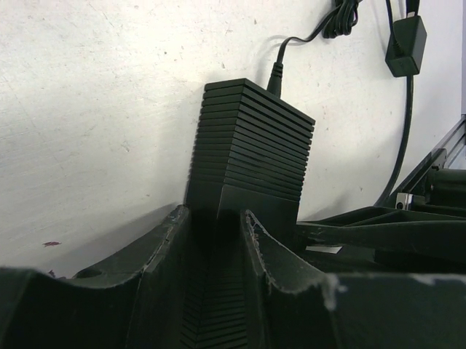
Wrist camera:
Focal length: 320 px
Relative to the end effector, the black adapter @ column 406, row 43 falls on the right.
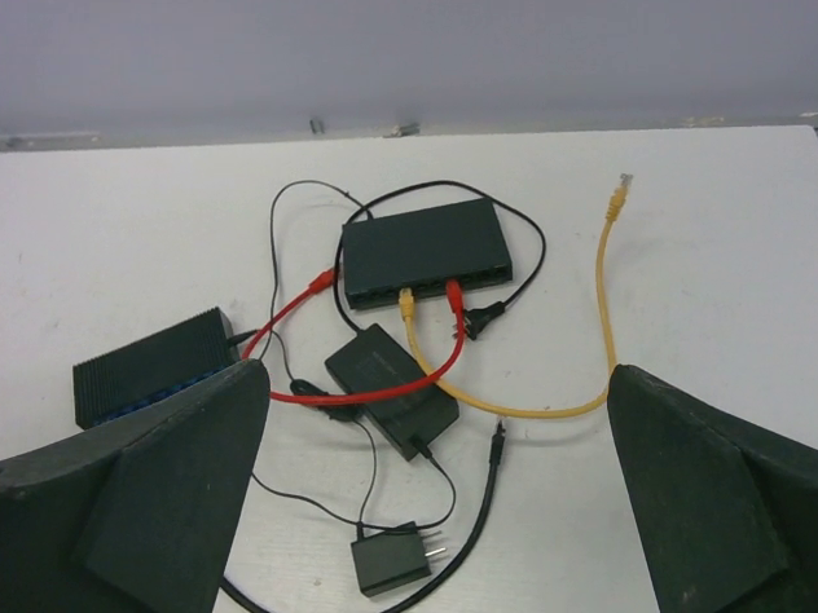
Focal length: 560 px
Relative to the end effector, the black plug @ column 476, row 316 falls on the right.
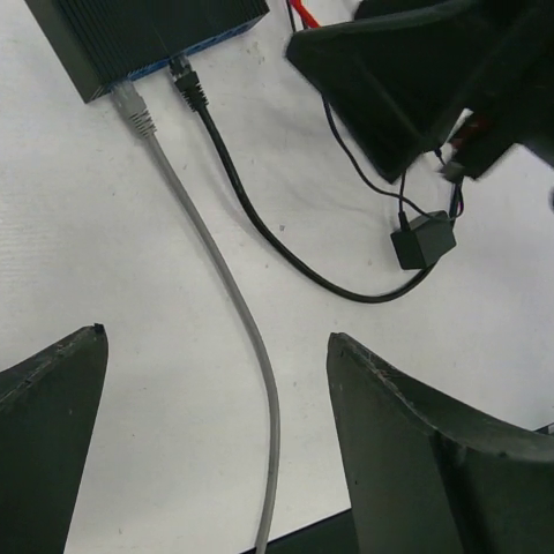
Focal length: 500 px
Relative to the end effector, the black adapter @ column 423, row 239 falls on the right.
